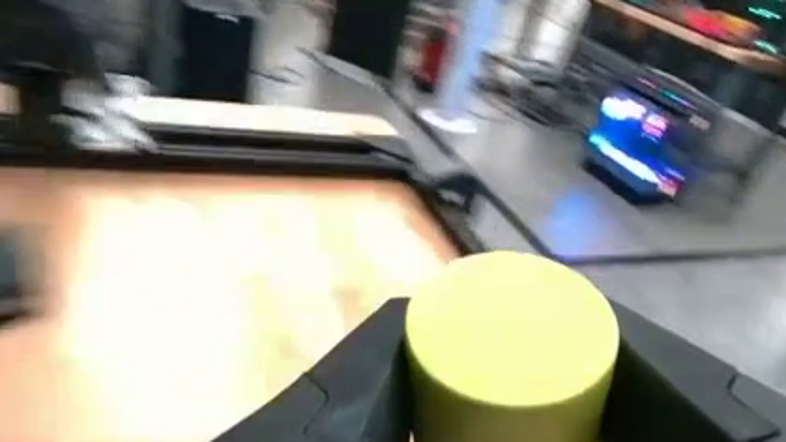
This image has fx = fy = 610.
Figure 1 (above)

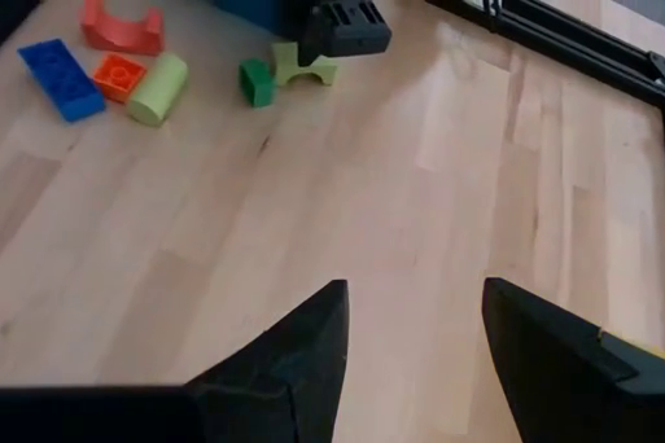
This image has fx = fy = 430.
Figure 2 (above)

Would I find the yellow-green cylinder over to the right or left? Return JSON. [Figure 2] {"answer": "left"}
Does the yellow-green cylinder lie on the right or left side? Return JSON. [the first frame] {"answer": "right"}
